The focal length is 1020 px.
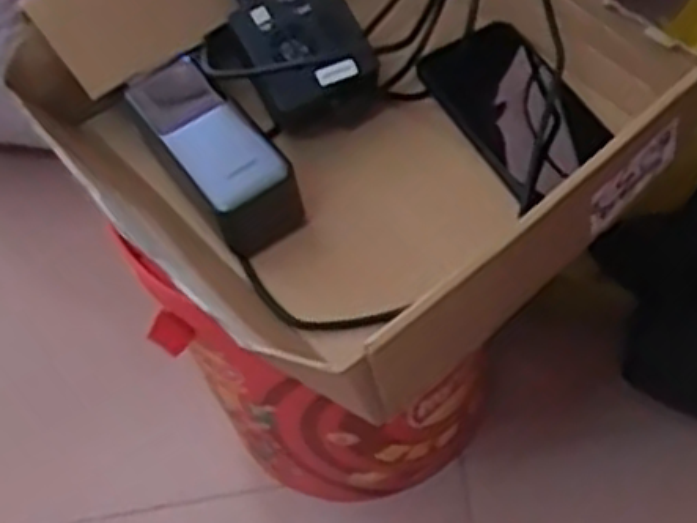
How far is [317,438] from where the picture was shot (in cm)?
77.3

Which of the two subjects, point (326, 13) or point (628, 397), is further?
point (628, 397)

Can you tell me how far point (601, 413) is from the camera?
89.8 centimetres

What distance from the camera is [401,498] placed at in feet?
3.13

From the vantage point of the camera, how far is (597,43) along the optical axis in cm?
64.3

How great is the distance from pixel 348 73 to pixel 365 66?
0.01 metres

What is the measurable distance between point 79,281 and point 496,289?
46.9 centimetres

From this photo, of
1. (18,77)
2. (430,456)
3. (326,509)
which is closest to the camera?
(18,77)

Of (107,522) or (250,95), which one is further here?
(107,522)

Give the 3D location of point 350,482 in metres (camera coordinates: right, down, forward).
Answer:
(0.002, 0.184, 0.863)

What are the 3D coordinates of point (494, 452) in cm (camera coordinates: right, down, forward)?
(13.3, 17.3, 92.4)

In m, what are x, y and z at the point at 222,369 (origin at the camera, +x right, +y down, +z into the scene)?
(-0.087, 0.075, 0.722)

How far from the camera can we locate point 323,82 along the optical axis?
65.3 centimetres

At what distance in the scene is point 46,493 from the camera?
0.91 metres

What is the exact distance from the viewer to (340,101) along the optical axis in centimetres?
66.8

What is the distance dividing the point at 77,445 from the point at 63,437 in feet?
0.04

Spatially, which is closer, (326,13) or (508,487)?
(326,13)

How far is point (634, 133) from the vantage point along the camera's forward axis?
554 mm

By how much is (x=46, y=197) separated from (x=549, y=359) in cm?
50.3

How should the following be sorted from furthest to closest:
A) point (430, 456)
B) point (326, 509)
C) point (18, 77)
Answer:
point (326, 509) > point (430, 456) > point (18, 77)

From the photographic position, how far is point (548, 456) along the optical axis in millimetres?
919

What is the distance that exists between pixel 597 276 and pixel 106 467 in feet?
1.49

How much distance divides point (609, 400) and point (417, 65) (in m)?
0.38
